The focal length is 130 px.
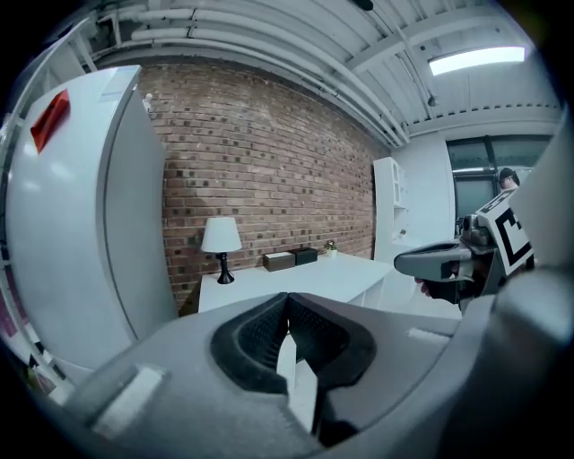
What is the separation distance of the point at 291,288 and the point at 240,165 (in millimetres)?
834

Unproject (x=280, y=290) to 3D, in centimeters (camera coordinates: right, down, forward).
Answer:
(-4.3, 30.8, 65.3)

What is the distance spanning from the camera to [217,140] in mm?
747

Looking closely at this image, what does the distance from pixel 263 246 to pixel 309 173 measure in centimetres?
75.1

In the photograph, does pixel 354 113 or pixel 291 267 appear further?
pixel 354 113

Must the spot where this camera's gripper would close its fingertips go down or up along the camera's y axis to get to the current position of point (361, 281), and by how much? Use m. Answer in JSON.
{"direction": "down", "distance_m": 0.250}

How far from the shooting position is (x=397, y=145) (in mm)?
2107

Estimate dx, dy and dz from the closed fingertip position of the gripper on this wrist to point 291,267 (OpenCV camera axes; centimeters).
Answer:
(1.5, 22.1, 84.2)

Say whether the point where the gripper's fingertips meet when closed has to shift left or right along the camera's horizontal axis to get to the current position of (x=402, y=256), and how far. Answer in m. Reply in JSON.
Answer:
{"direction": "right", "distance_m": 0.150}

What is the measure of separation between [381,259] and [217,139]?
228.2cm

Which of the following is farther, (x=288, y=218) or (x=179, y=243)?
(x=288, y=218)

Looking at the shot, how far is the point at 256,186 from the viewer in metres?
0.916

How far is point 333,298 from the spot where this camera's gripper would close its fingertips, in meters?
0.560

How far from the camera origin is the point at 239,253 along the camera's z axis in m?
0.889

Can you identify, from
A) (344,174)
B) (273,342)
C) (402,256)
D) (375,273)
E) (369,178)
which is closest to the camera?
(273,342)

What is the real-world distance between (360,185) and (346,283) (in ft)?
4.685

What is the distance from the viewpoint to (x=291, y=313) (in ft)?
0.318

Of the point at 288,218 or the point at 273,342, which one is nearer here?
the point at 273,342

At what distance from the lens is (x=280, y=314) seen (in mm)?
93

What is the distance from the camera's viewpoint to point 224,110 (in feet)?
2.421

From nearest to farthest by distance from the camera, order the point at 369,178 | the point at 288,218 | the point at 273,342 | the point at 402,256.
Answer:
the point at 273,342, the point at 402,256, the point at 288,218, the point at 369,178

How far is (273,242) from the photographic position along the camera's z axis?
1.017m

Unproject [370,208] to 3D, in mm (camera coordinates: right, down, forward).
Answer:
(1192, -305, 1791)

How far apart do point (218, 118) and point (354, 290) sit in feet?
4.460

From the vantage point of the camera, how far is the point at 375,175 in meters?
1.707

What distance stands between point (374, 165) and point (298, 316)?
2.272 m

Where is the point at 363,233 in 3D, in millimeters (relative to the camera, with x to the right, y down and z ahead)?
(1014, 56, 1705)
